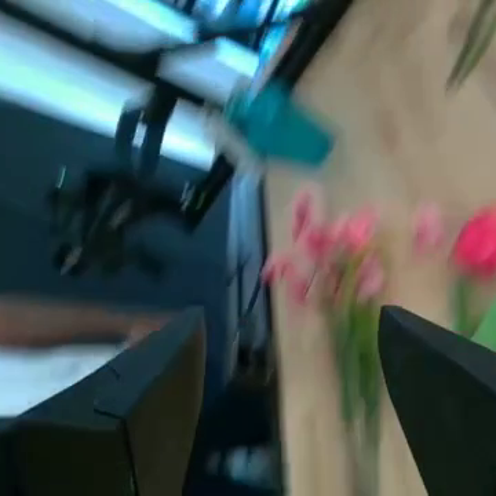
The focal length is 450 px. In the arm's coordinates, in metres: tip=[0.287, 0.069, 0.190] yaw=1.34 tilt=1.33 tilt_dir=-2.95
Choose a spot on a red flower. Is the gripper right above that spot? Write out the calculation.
Red flower: at (485, 234)
Spot straight below the gripper: right of the picture
Error right in the picture ≈ -0.036 m
Error up in the picture ≈ 0.153 m
Picture right, in the arm's axes = (cos(yaw), sin(yaw)) = (cos(1.34), sin(1.34)) = (0.229, 0.973)
Picture up, in the arm's axes = (-sin(yaw), cos(yaw)) = (-0.973, 0.229)
Move = error right × picture right + error up × picture up = -0.036 × (0.229, 0.973) + 0.153 × (-0.973, 0.229) = (-0.157, 0.000) m
New position = tip + move = (0.287, 0.069) + (-0.157, 0.000) = (0.130, 0.069) m
Distance to move = √((-0.157)² + 0.000²) = 0.157 m
Lined up (within 0.02 m)? 0.157 ≥ 0.02, so no
